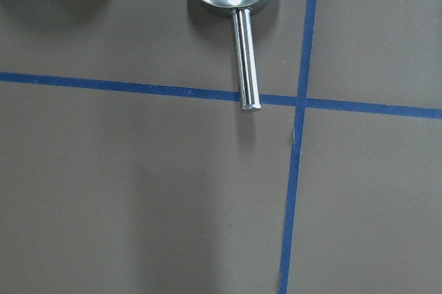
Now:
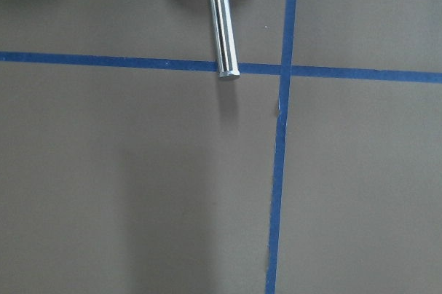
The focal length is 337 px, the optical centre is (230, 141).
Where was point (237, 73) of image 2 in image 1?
[259, 106]
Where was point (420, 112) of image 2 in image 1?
[426, 146]
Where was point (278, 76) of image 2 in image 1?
[294, 108]
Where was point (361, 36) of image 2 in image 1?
[372, 73]
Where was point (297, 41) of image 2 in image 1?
[312, 75]
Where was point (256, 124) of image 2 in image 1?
[272, 152]
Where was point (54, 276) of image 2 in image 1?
[73, 291]
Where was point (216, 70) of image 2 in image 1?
[237, 100]
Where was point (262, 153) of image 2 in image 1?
[276, 179]
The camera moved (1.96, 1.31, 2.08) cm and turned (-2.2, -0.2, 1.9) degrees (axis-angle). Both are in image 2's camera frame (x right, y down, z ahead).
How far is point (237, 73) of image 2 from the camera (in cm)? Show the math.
In image 1: (259, 106)
Lens distortion: small
Without the rotation = (259, 106) rotated by (2.2, 0.2, -1.9) degrees = (259, 92)
Parallax in x = 259 − 237 = 22 px
Pixels from centre = 259 − 230 = 29 px
Depth = (focal length × move right − pixels from centre × move ahead) / parallax = (337 × 1.96 − 29 × 2.08) / 22 = (660.52 − 60.32) / 22 = 600.2 / 22 = 27.3 cm
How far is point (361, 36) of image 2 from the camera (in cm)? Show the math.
In image 1: (372, 73)
Lens distortion: small
Without the rotation = (372, 73) rotated by (2.2, 0.2, -1.9) degrees = (372, 55)
Parallax in y = 55 − 36 = 19 px
Pixels from centre = 55 − 141 = -86 px
Depth = (focal length × move down − pixels from centre × move ahead) / parallax = (337 × 1.31 − (-86) × 2.08) / 19 = (441.47 − (-178.88)) / 19 = 620.35 / 19 = 32.6 cm
